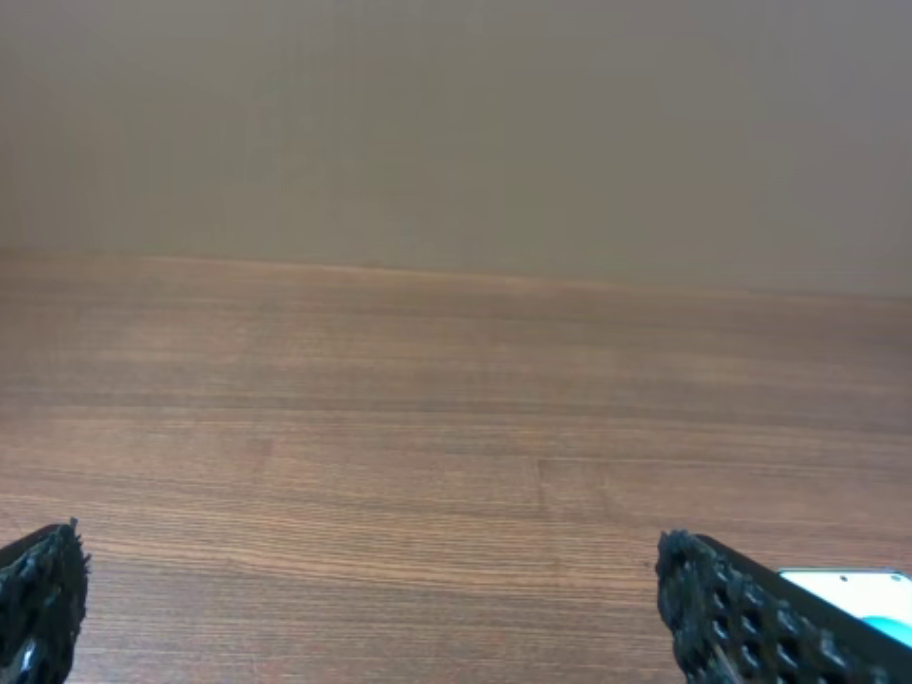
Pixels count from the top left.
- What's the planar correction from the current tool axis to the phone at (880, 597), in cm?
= 23.9 to the right and 16.6 down
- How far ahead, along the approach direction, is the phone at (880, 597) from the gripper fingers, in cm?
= 13.9
